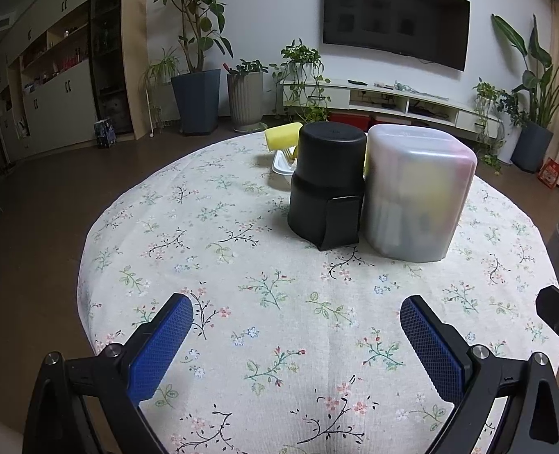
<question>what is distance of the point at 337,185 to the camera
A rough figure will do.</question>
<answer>approximately 235 mm</answer>
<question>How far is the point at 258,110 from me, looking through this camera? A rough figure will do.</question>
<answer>approximately 1820 mm</answer>
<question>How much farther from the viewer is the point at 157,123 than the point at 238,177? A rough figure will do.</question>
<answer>approximately 1730 mm</answer>
